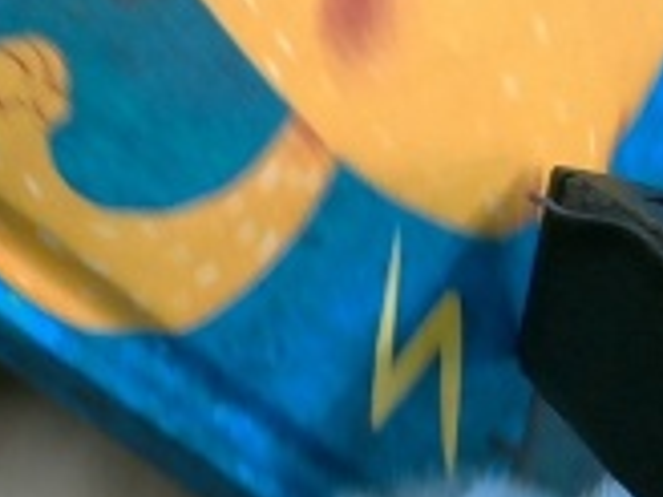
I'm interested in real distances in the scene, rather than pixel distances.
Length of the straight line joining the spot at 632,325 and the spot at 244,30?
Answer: Somewhere around 44 mm.
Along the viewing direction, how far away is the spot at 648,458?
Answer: It's roughly 84 mm from the lens.
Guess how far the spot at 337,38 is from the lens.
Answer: It's roughly 89 mm from the lens.
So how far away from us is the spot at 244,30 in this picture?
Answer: 85 mm.
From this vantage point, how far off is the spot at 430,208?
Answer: It's roughly 95 mm from the lens.
